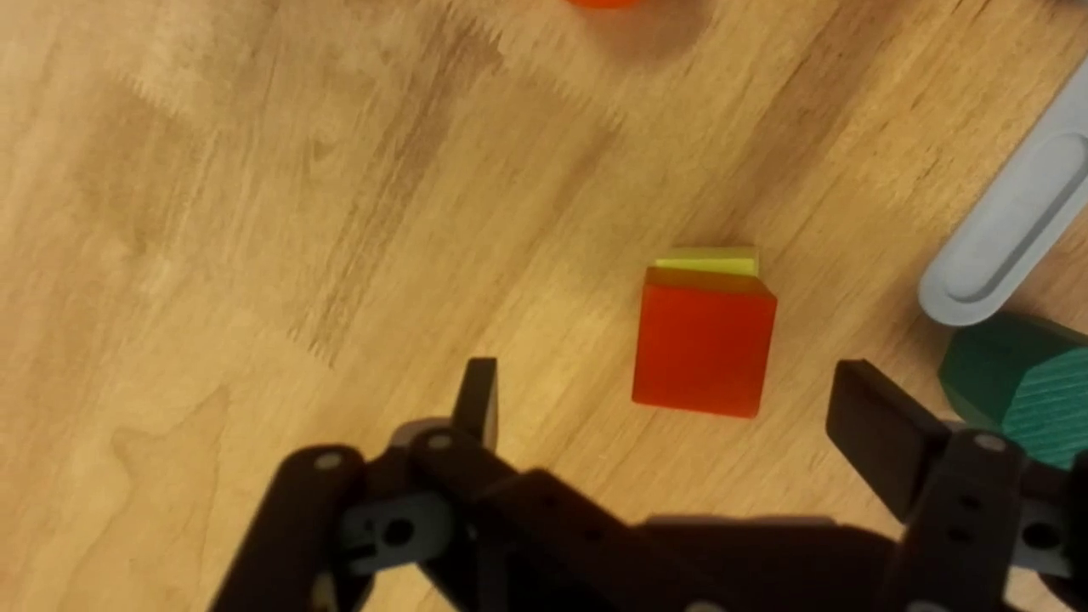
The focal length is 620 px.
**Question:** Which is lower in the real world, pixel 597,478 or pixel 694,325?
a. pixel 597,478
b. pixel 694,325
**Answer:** a

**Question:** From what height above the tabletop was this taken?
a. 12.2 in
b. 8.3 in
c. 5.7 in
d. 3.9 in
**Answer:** b

